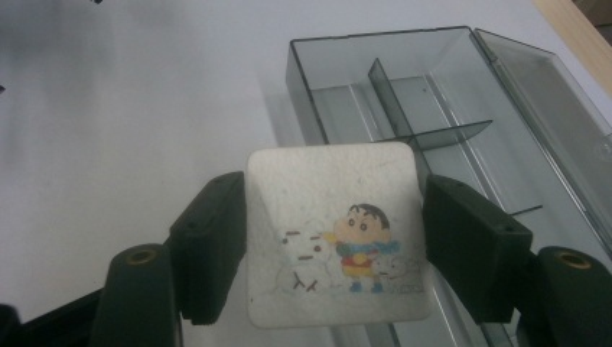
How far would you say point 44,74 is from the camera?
0.190 m

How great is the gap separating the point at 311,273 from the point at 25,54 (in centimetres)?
22.9

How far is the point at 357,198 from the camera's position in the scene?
0.291 feet

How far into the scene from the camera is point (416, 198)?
0.089m

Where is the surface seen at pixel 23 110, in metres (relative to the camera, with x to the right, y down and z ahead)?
(-0.161, -0.036, 0.179)

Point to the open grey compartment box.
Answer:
(404, 94)

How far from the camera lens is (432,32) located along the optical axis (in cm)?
19.6

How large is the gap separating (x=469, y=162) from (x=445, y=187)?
0.149 metres

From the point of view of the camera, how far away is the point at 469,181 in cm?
20.6

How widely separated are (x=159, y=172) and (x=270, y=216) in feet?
0.381

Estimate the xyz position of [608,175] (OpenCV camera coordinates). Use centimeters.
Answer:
(22.2, 0.2, 22.9)

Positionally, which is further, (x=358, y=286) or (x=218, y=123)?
(x=218, y=123)

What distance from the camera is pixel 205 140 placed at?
7.47 inches

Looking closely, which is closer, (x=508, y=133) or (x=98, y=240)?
(x=98, y=240)

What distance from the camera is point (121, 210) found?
16.6 cm

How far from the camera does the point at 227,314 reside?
0.155 m

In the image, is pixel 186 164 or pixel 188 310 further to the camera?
pixel 186 164

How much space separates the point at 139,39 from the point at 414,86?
19.6 cm
